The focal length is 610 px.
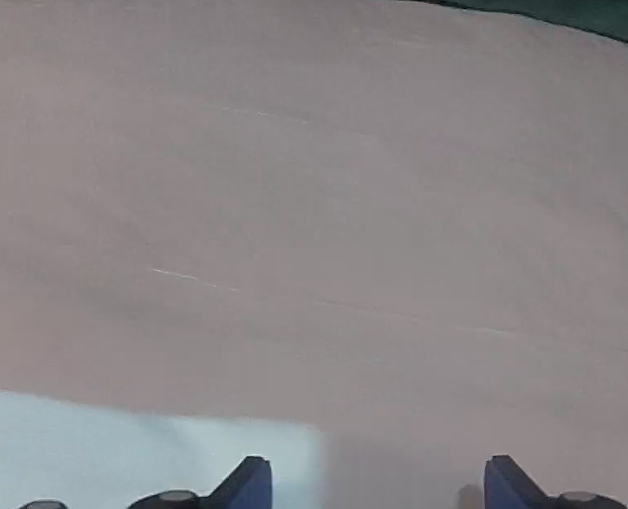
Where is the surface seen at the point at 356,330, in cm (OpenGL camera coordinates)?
(1.5, -2.8, -21.9)

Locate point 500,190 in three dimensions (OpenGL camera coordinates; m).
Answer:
(0.092, 0.033, -0.291)

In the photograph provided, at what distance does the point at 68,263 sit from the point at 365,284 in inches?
4.79

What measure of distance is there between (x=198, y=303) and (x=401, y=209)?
104 millimetres

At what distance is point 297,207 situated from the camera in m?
0.269

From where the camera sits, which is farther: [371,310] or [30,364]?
[371,310]

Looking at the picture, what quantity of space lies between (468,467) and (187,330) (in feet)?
0.355

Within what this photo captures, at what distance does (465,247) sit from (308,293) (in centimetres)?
7.5

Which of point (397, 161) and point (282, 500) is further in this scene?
point (397, 161)

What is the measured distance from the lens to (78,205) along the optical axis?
261mm

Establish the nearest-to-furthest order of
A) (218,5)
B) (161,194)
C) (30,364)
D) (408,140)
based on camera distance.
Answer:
(30,364), (161,194), (408,140), (218,5)

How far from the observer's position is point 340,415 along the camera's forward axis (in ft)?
0.629

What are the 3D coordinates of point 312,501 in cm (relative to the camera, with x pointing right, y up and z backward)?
(-0.2, -7.3, -16.8)

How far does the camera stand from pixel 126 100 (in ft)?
1.079

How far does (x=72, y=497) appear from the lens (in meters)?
0.163

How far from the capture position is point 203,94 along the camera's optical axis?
1.108 ft

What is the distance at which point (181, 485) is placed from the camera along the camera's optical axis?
0.169m

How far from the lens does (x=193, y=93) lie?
1.104 ft

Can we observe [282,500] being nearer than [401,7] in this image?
Yes

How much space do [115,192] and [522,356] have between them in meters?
0.191

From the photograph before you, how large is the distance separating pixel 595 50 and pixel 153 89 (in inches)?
13.77

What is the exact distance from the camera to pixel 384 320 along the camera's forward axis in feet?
0.734

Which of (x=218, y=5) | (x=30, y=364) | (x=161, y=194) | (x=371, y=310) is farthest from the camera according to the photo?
(x=218, y=5)
